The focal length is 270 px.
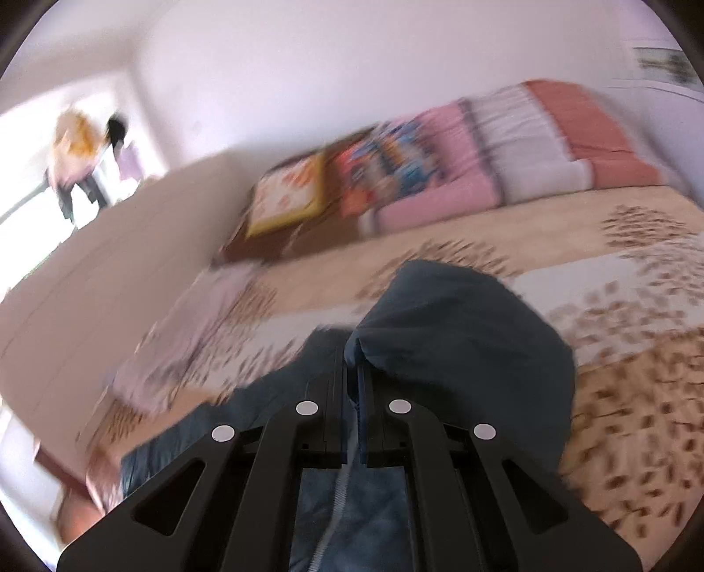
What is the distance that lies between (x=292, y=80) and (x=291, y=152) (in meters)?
0.42

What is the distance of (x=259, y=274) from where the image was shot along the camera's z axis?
97.6 centimetres

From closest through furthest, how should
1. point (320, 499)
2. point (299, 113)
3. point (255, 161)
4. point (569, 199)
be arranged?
point (320, 499), point (569, 199), point (299, 113), point (255, 161)

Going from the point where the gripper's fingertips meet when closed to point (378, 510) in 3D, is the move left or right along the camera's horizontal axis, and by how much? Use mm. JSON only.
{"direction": "right", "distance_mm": 32}

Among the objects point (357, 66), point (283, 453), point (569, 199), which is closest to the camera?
point (283, 453)

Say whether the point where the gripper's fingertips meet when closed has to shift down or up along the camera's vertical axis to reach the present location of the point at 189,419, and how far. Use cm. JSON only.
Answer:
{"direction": "down", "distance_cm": 24.3}

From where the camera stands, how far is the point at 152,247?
92.2 centimetres

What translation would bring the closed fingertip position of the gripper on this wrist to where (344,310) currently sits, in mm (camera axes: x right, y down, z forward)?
(-11, 10, 479)

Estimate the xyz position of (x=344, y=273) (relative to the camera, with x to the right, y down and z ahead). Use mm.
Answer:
(-11, -43, 736)

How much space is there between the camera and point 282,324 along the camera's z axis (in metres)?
0.67

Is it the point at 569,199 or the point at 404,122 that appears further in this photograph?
the point at 404,122

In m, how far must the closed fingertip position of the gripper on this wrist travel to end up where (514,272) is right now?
0.47

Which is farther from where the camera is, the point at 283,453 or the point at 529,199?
the point at 529,199

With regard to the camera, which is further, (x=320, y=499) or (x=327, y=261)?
(x=327, y=261)

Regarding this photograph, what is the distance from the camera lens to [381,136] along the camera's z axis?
0.89 metres

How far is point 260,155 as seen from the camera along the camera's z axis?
1.39 metres

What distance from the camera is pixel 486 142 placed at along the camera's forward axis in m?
0.75

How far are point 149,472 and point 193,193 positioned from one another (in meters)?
1.22

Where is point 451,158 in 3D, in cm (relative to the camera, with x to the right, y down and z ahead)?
(34.3, -44.0, 79.2)

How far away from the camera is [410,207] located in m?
0.77

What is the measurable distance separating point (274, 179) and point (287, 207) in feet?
0.69

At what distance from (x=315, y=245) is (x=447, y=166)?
20.44 inches

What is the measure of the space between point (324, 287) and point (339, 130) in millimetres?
929

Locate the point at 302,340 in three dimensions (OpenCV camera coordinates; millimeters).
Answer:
(-101, 111, 584)

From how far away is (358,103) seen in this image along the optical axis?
1088 mm

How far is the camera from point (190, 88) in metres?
1.13

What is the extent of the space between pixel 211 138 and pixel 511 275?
5.689 ft
